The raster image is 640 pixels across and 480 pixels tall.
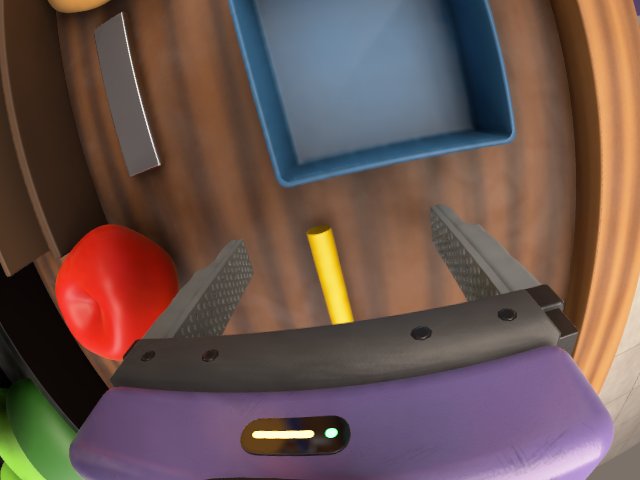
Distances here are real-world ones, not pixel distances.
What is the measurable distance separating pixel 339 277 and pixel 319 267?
0.049 feet

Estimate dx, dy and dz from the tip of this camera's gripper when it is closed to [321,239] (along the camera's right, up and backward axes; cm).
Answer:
(-1.0, 0.1, -0.9)

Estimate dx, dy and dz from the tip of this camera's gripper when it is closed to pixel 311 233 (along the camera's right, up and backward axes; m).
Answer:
(-0.016, 0.005, -0.012)

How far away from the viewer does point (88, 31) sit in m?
0.160

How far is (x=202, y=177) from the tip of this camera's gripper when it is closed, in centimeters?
10.0

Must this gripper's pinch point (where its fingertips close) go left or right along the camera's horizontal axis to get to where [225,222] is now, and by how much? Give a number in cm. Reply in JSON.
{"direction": "left", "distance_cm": 7.5}

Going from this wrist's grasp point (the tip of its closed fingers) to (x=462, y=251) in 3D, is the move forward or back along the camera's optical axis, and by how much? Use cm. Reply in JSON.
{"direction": "back", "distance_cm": 6.4}

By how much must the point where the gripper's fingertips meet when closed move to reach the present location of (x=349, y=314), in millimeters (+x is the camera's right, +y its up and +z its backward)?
(10, -51, -33)

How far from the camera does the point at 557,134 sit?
16.9 centimetres

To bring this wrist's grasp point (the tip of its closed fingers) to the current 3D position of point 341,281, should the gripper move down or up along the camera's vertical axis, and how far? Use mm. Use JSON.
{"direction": "down", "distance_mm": 26}

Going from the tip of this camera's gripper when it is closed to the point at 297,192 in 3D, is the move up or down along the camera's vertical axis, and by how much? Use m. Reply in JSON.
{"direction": "up", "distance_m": 0.031}

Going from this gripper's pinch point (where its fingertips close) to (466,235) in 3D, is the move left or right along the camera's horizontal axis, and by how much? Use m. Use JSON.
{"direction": "right", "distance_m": 0.052}

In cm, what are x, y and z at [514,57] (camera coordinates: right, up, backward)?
(12.4, 11.6, -15.4)

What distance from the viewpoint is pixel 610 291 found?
178 millimetres

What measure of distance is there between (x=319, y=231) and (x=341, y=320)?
0.066 meters

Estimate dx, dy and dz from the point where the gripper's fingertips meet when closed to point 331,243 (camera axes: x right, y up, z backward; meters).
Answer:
(-0.003, -0.001, -0.013)

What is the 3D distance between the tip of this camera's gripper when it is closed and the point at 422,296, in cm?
8.5

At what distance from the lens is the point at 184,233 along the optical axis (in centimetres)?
21.7

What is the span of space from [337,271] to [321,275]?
0.011 metres

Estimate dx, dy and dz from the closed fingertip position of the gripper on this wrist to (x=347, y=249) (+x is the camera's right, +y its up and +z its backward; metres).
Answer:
(0.008, -0.006, -0.027)
